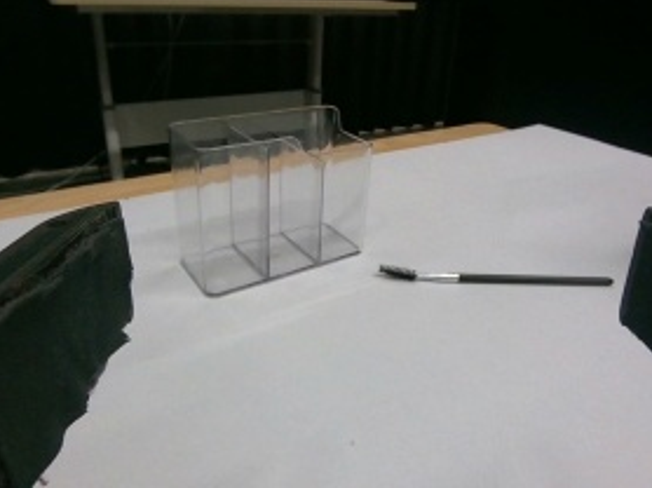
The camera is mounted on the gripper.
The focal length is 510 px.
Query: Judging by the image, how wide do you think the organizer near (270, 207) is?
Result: That'd be about 13.3 cm.
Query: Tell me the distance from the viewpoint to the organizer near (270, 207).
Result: Roughly 32.9 cm from the viewpoint.
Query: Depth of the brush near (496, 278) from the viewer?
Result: Roughly 36.5 cm.
